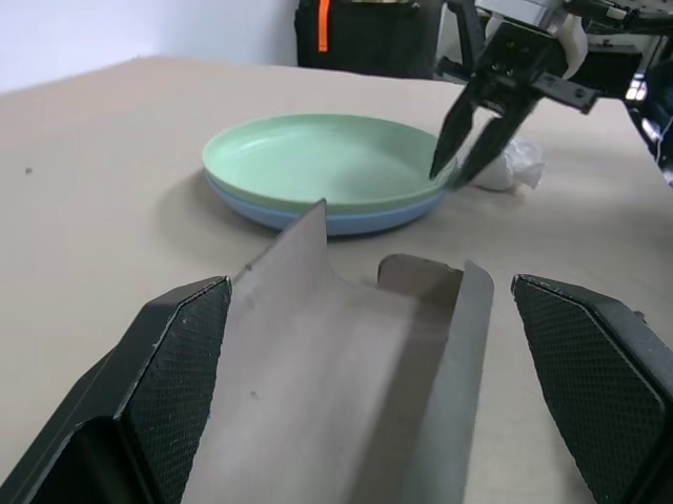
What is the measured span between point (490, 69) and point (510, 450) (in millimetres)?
229

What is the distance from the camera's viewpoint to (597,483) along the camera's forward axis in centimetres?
6.7

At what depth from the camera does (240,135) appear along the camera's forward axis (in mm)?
365

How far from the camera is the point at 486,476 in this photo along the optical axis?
0.146 meters

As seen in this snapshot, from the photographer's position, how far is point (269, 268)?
175mm

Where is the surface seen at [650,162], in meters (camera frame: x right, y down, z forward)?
(0.295, -0.087, 0.386)

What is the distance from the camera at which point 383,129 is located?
0.385 m

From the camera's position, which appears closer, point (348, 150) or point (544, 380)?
point (544, 380)

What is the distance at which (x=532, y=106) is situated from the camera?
269mm

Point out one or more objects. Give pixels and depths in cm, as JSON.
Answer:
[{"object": "light blue plate", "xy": [364, 223], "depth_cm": 25.9}]

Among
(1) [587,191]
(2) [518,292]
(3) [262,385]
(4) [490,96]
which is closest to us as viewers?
(2) [518,292]

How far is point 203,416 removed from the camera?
8.2cm

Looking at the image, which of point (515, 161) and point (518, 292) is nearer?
point (518, 292)

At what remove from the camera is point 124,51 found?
2.443ft

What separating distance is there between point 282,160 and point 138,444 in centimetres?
32.1

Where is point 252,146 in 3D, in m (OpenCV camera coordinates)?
(-0.075, -0.096, 0.367)

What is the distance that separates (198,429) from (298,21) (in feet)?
4.678

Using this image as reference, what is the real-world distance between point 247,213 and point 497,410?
18.1 cm
